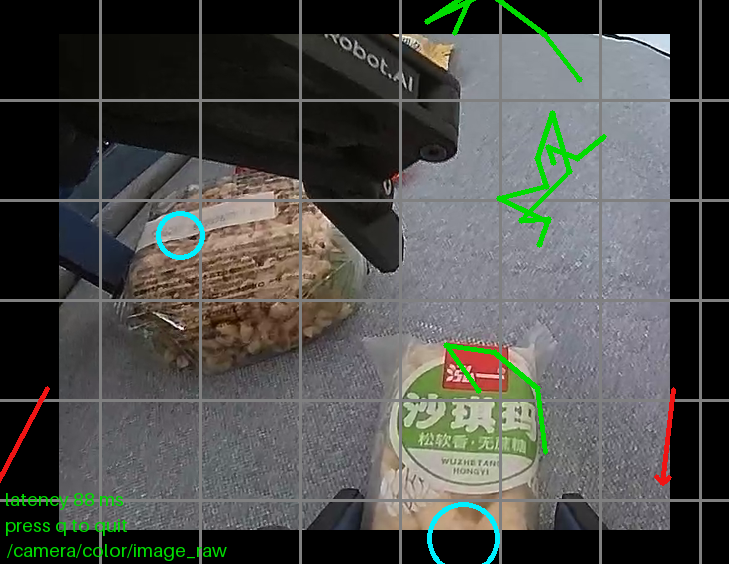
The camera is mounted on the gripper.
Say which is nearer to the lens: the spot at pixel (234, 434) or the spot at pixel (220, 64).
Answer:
The spot at pixel (220, 64)
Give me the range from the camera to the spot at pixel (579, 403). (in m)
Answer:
About 0.18 m
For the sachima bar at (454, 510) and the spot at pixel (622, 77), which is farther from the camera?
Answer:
The spot at pixel (622, 77)
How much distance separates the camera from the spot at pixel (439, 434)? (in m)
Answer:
About 0.13 m
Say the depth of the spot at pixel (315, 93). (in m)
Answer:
About 0.12 m
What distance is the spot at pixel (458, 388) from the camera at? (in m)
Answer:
About 0.13 m
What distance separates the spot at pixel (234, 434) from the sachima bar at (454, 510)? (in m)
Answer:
About 0.10 m
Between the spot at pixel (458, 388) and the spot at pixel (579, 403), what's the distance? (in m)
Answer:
About 0.06 m
